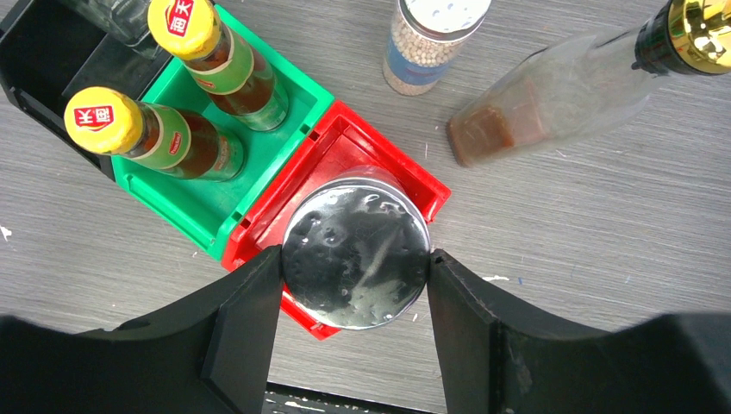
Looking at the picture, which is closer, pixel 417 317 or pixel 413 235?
pixel 413 235

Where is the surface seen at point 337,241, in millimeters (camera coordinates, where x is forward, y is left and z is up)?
(134, 8, -11)

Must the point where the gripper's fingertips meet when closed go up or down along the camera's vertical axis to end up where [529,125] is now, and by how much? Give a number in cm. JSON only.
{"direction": "up", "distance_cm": 6.8}

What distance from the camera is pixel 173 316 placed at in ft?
0.27

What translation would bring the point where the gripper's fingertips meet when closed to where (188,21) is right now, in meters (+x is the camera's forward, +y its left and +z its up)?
(0.031, 0.081, 0.111)

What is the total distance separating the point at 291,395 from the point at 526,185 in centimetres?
32.5

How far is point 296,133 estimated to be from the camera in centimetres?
29.8

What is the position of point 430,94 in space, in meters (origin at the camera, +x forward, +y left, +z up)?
(0.376, -0.070, 0.118)

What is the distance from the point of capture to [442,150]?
378 mm

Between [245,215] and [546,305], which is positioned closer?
[245,215]

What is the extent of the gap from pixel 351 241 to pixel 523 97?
145 millimetres

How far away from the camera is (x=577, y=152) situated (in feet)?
1.25

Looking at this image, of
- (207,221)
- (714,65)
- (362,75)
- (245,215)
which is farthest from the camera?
(362,75)

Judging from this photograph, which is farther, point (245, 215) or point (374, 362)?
point (374, 362)

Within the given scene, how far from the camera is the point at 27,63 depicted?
0.32 metres

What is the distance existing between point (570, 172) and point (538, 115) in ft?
0.69

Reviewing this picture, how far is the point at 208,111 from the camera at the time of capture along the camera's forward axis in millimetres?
368

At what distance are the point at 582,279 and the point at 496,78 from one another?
0.740ft

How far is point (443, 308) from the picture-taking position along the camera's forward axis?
0.12m

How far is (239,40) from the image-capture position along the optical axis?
225 mm

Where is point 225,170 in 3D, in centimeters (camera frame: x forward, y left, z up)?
(32.5, 11.8, 3.6)

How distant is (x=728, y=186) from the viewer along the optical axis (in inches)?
15.18

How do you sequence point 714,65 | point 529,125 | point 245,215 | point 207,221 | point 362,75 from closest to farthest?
1. point 714,65
2. point 529,125
3. point 245,215
4. point 207,221
5. point 362,75

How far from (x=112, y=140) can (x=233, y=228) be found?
5.06 inches

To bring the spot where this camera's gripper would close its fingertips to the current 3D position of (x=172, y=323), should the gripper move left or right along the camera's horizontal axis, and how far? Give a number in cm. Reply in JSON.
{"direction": "left", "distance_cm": 3.5}

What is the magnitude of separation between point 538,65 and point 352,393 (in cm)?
34.4

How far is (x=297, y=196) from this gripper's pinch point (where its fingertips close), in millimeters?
233
